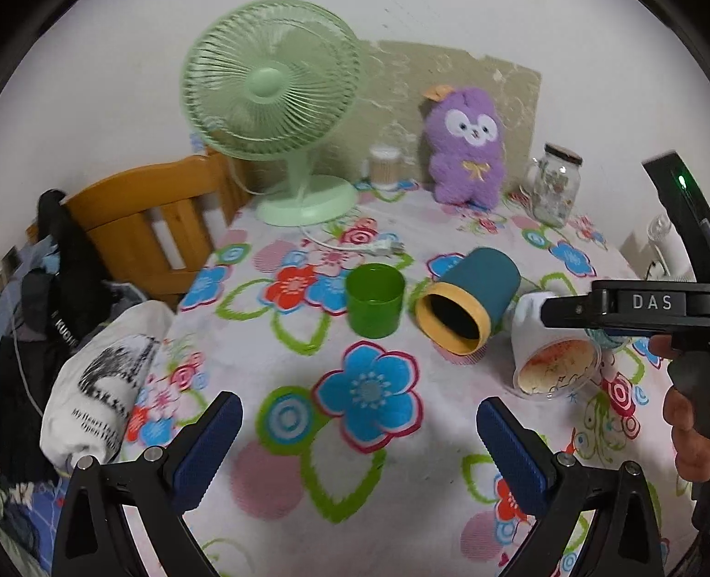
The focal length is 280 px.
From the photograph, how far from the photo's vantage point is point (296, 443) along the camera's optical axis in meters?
0.18

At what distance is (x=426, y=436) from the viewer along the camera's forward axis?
17.9 cm

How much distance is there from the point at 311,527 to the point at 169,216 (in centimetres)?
65.0

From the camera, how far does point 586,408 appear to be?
0.17m

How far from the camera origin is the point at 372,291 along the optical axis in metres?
0.26

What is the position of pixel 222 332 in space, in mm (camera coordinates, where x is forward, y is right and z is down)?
(260, -134, 42)

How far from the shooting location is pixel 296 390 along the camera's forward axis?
0.21 metres

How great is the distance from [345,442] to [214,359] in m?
0.14

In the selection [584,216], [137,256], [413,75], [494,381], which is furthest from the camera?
[137,256]

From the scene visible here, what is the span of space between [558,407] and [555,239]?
12.48 inches

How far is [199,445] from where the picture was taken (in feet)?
0.22

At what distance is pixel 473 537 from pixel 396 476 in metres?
0.07

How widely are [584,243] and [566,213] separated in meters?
0.06

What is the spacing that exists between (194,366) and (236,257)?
171mm

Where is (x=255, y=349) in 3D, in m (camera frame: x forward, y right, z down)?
(0.244, -0.092, 0.055)

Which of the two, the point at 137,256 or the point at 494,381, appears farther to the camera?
the point at 137,256

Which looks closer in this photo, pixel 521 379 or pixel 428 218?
pixel 521 379

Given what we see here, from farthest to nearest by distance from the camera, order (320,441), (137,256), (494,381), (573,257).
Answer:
1. (137,256)
2. (573,257)
3. (494,381)
4. (320,441)

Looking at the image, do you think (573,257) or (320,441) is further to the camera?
(573,257)

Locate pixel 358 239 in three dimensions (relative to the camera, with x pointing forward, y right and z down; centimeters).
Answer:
(37.2, 0.5, -6.5)

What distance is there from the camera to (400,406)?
199 millimetres

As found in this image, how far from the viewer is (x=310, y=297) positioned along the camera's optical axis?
29.1 centimetres

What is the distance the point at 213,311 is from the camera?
11.11 inches
